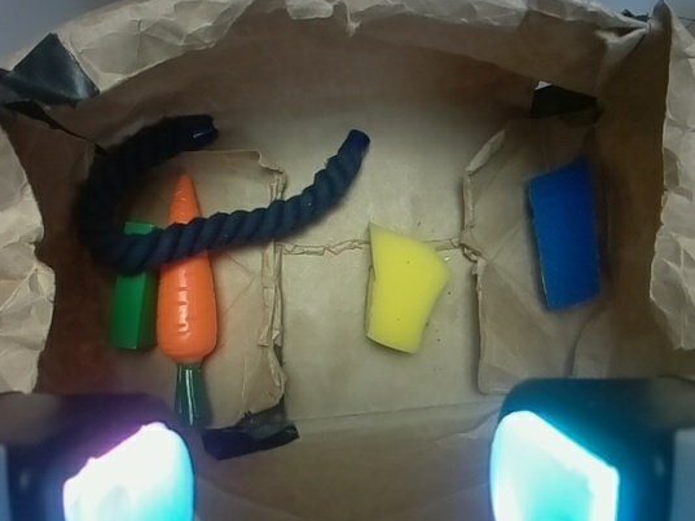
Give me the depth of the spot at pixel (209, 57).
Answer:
It's 181 millimetres away.
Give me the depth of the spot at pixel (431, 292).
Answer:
It's 209 millimetres away.
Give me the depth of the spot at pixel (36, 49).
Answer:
It's 118 millimetres away.
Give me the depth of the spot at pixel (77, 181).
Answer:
It's 185 millimetres away.
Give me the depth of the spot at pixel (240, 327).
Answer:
It's 223 millimetres away.
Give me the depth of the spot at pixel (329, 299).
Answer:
It's 230 millimetres away.
